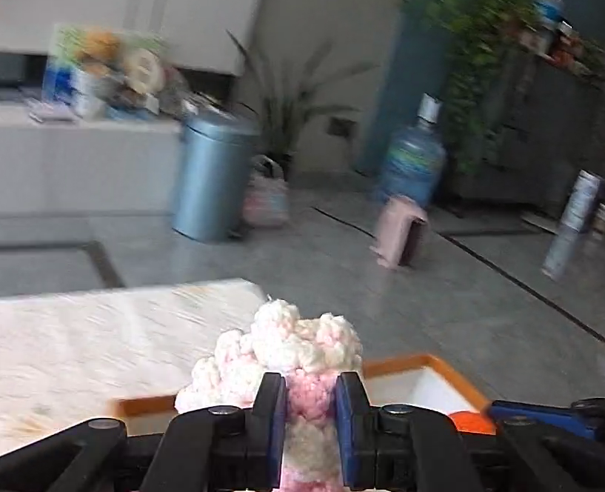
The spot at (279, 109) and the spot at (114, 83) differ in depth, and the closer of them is the spot at (114, 83).
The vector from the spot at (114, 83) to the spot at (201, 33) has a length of 0.40 m.
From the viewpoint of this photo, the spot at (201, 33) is 1.93 m away.
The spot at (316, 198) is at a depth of 2.47 m.
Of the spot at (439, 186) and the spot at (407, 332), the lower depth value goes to the spot at (407, 332).
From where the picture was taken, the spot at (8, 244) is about 1.46 m away.
